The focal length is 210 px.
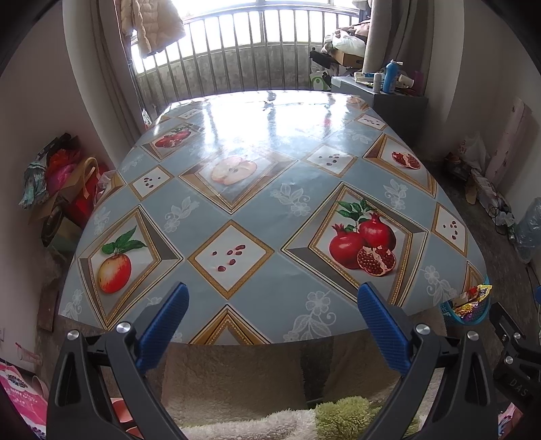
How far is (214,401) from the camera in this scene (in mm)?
156

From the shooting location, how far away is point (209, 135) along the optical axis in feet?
1.23

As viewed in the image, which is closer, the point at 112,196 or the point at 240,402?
the point at 240,402

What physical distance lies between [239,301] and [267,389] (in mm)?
98

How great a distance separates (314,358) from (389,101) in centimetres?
112.6

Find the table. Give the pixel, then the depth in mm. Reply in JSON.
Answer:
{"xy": [271, 190], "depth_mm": 263}

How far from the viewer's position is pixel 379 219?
22.3cm

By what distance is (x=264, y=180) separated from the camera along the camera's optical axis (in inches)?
10.77

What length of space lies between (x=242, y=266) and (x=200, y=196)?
0.12 metres

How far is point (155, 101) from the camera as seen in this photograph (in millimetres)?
1810

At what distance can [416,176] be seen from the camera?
0.883 feet

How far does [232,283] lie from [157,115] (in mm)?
2266

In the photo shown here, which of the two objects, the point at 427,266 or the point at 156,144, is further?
the point at 156,144

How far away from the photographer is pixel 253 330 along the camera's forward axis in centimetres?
16.2

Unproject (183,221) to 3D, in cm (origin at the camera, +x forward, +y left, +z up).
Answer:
(24.0, 10.7, 0.8)

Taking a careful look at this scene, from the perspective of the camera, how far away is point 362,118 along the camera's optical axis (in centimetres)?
39.1

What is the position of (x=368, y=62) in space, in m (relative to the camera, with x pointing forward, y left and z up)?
(0.910, -0.630, 1.063)

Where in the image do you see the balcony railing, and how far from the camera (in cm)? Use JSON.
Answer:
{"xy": [254, 51], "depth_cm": 155.1}
